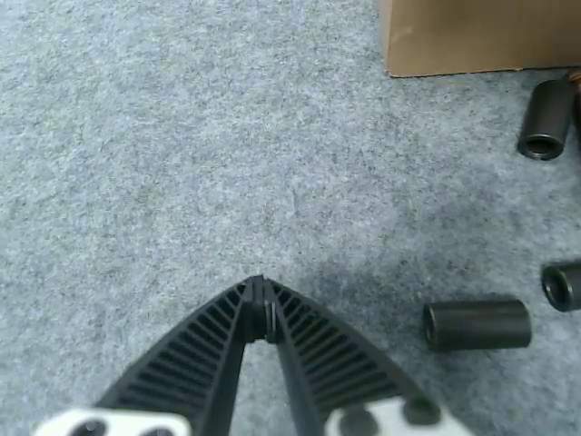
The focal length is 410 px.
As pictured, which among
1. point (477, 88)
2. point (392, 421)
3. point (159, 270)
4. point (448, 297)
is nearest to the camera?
point (392, 421)

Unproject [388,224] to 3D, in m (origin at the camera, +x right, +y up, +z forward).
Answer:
(0.045, -0.003, 0.187)

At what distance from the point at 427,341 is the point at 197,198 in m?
0.12

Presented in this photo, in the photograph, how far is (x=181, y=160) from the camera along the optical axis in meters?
0.22

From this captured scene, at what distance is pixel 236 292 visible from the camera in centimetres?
11.8

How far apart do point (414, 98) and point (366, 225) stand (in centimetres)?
7.9

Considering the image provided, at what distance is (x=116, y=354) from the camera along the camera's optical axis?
17.7cm

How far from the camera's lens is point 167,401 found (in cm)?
7.9

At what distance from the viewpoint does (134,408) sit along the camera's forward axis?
0.08 m

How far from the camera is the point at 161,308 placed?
184 millimetres

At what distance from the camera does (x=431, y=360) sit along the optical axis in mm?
160

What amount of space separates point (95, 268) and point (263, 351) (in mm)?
92

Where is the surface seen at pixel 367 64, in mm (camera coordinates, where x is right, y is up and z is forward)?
(45, 87, 233)

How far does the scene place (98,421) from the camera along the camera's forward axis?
7.2 centimetres

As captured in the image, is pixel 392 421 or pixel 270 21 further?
pixel 270 21

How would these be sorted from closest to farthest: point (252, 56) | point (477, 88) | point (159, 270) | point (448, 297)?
point (448, 297) < point (159, 270) < point (477, 88) < point (252, 56)

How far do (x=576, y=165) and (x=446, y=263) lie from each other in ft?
0.26

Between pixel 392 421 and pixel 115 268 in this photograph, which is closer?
pixel 392 421

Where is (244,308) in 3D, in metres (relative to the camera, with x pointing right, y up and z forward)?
(-0.012, -0.025, 0.113)

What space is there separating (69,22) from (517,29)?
0.28 meters

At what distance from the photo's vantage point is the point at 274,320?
112 millimetres

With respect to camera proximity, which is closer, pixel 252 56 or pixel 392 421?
pixel 392 421
